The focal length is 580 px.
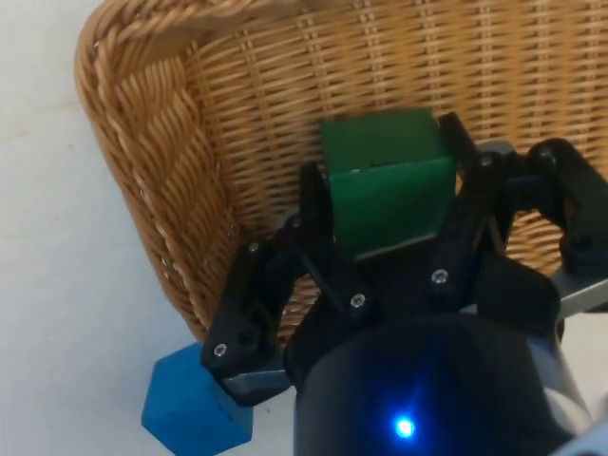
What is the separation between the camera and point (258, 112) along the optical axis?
0.899 ft

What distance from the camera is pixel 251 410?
1.218 feet

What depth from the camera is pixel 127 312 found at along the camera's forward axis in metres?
0.358

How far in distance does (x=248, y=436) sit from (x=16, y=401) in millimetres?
168

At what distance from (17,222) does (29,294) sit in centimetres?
5.1

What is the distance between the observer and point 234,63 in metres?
0.261

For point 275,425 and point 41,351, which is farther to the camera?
point 275,425

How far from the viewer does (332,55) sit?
0.863 feet

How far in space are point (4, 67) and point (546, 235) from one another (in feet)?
0.932

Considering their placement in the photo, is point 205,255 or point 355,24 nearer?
point 355,24

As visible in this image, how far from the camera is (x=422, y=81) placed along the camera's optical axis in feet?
0.892

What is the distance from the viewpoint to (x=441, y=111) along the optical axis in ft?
0.917

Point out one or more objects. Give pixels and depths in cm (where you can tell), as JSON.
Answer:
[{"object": "green block", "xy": [385, 190]}, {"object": "basket", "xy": [161, 143], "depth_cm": 24.7}]

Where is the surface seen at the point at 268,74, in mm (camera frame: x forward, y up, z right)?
(265, 75, -17)

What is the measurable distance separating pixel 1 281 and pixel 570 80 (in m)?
0.326

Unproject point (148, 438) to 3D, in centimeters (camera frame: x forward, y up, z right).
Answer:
(42.6, -14.7, -11.5)

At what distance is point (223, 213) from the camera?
0.298 metres

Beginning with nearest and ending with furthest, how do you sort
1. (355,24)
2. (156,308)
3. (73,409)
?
(355,24) → (156,308) → (73,409)
